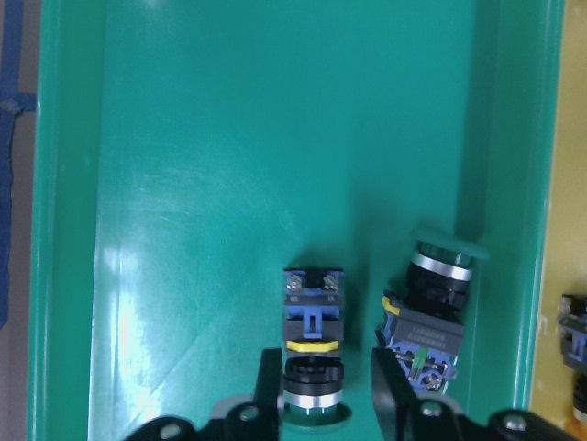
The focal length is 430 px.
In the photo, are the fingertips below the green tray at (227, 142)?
Yes.
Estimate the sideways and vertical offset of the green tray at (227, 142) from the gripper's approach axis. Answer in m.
You'd move 0.049 m left and 0.091 m up.
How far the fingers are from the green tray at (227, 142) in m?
0.130 m, roughly.
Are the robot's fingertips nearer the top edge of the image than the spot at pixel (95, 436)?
Yes.
